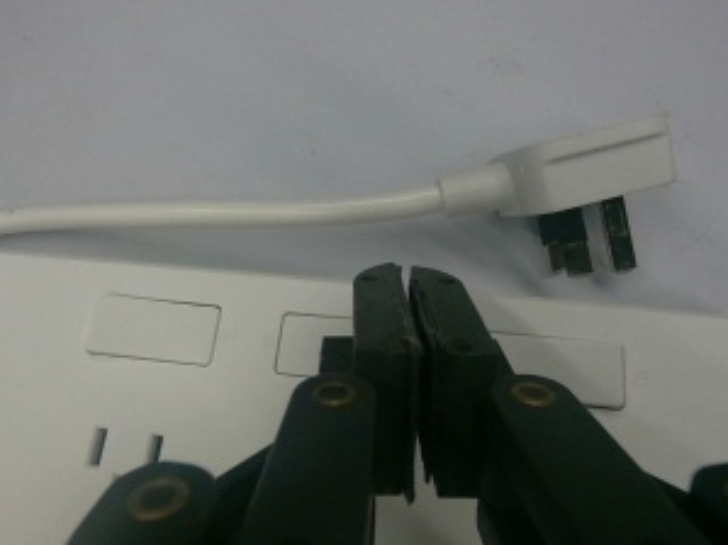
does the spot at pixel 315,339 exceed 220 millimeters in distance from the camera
no

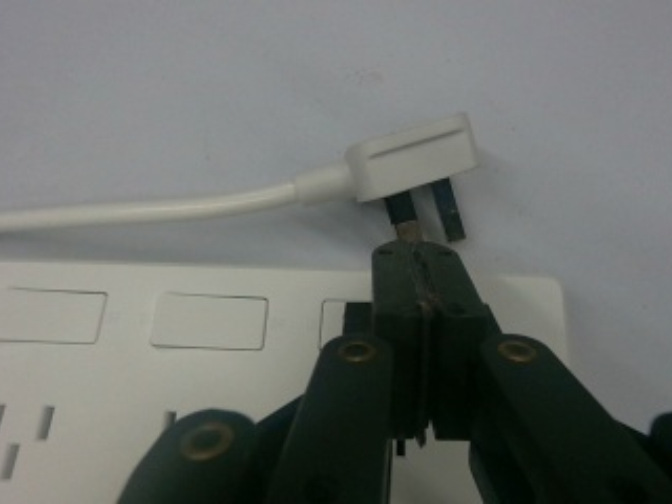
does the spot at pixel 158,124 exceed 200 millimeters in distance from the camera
no

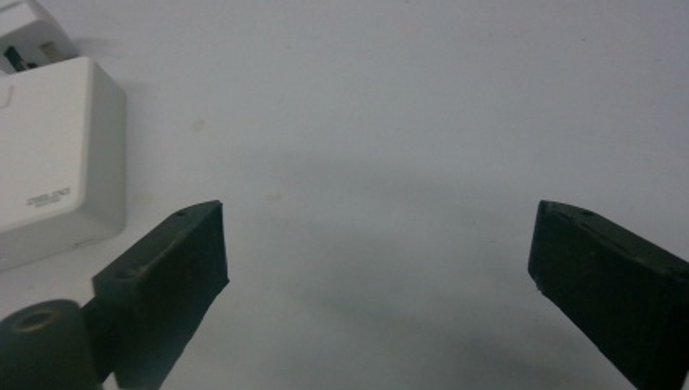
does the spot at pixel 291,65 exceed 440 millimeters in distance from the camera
no

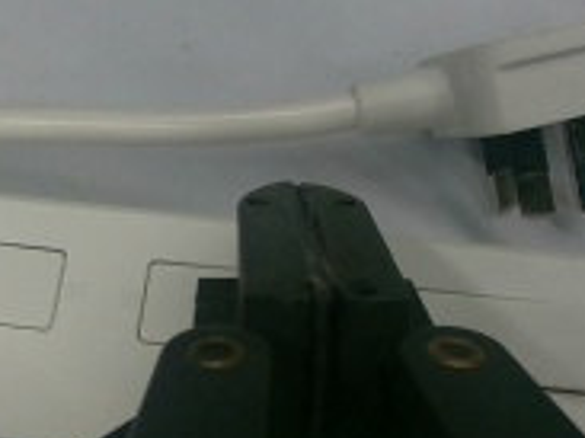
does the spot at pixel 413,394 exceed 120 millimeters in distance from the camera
no

